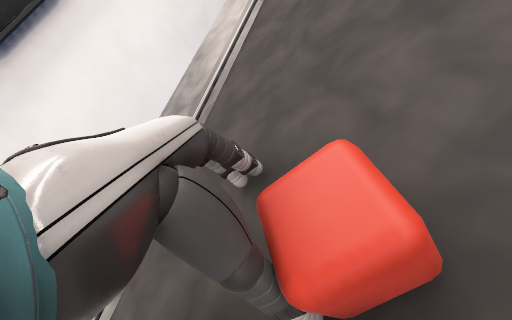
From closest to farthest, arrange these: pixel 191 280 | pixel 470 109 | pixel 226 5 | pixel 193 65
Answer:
pixel 470 109 < pixel 191 280 < pixel 193 65 < pixel 226 5

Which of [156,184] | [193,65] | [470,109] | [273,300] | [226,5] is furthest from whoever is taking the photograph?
[226,5]

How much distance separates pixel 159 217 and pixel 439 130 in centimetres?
15.8

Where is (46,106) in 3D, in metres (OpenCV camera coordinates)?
(-1.409, -0.360, 1.626)

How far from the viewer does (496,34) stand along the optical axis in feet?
0.494

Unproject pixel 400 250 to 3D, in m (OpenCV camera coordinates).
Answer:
(0.047, 0.029, 0.078)

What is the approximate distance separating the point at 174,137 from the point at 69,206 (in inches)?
2.04

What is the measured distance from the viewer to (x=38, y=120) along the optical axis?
62.79 inches

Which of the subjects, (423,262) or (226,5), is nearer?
(423,262)

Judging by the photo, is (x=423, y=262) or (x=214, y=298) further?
(x=214, y=298)

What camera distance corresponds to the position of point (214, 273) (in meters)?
0.091

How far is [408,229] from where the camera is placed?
0.255 ft

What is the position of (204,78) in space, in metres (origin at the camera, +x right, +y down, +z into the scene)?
(-0.100, -0.158, 0.468)

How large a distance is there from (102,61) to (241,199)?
218.4 cm

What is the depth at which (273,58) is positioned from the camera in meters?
0.312

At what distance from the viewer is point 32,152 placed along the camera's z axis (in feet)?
0.204

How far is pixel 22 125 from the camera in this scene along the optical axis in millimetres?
1538

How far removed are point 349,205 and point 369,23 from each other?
215mm

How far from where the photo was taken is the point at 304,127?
8.44 inches

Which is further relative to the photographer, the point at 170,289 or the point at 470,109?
the point at 170,289

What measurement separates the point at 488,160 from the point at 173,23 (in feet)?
8.922

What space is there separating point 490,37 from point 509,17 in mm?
16

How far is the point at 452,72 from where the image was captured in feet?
0.511
